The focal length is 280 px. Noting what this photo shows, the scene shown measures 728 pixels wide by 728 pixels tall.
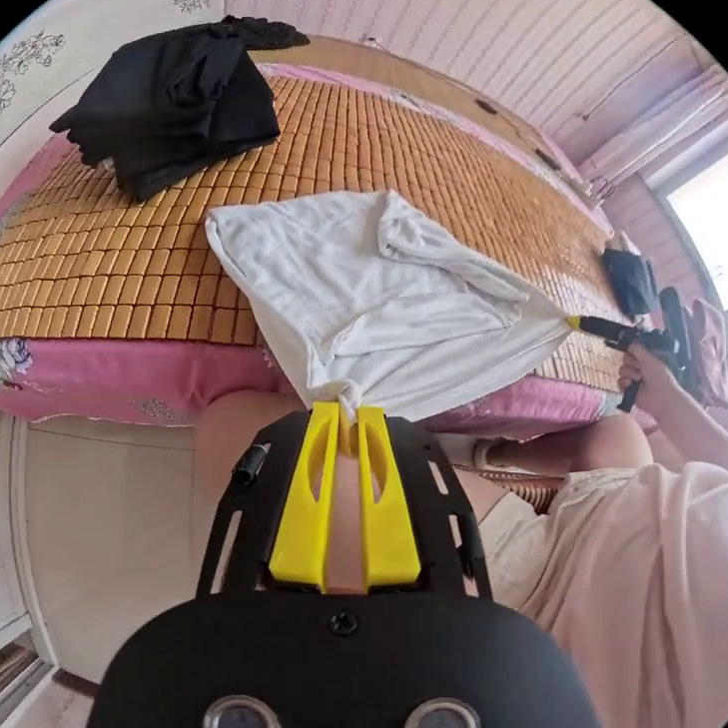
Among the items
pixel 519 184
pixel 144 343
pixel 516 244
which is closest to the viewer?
pixel 144 343

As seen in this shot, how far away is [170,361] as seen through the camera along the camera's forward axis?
0.863 feet

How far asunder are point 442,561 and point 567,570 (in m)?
0.25

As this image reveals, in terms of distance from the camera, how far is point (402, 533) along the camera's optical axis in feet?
0.21

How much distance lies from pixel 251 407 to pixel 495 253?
48.8 cm

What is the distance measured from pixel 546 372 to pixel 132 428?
97.3 cm

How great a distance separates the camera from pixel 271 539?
2.34 inches

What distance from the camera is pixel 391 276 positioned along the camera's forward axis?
0.31 metres

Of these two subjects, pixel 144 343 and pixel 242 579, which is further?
pixel 144 343

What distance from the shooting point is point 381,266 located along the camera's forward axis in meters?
0.31

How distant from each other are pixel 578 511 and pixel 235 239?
49.3 centimetres

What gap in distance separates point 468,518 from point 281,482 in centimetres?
5.6

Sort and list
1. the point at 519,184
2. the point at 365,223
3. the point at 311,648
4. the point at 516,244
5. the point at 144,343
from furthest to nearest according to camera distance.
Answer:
the point at 519,184 > the point at 516,244 > the point at 365,223 > the point at 144,343 > the point at 311,648

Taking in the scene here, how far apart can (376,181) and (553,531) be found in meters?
0.56

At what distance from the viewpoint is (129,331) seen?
240 millimetres

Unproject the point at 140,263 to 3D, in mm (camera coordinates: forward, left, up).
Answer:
(264, 264, 130)

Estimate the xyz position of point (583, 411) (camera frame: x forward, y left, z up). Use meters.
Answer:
(0.496, -0.478, -0.088)

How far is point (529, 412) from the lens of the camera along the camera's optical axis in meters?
0.44

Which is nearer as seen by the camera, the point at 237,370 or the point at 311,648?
the point at 311,648

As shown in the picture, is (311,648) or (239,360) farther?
(239,360)

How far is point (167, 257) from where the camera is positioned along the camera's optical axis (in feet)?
0.91

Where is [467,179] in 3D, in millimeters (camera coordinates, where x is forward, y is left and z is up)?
(562, -241, 437)

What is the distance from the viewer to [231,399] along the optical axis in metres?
0.28
